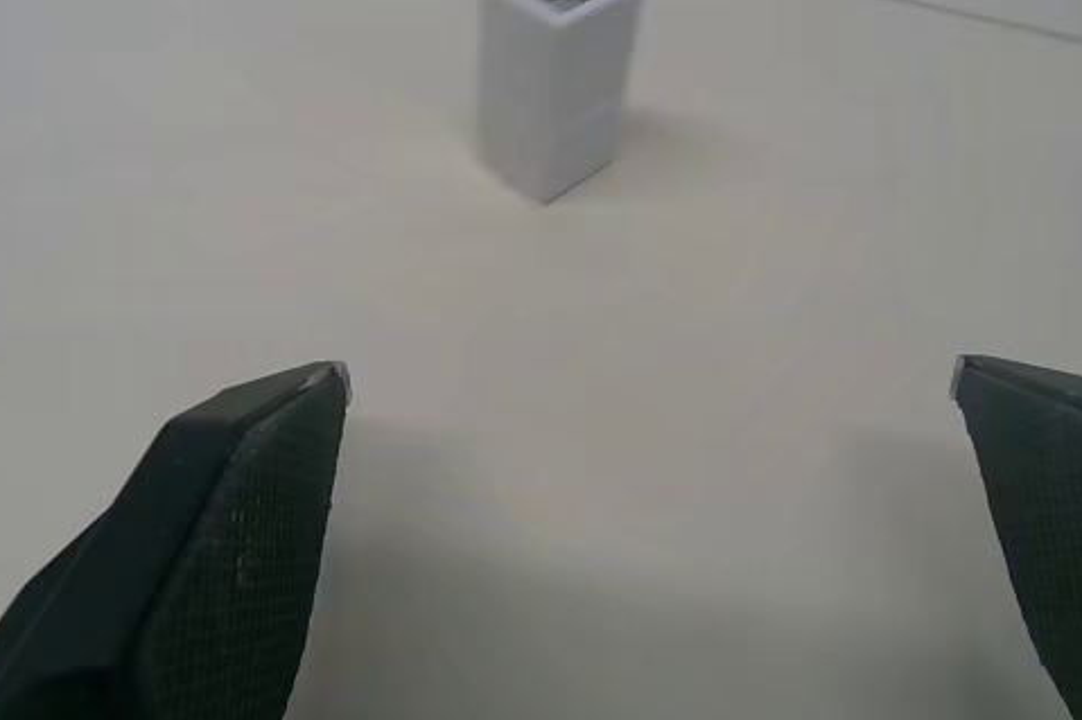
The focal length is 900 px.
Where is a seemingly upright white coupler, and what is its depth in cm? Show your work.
Location: (559, 75)
Edges: (476, 60), (623, 86)
Size in the image = √((623 − 476)² + (86 − 60)²) = 149 px
Physical size ≈ 2.5 cm
Distance from the camera = focal length × physical size / size in the image = 900 × 2.5 / 149 = 15.1 cm
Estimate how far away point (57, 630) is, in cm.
5.7
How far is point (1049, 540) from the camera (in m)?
0.08
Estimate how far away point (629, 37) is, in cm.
14.7
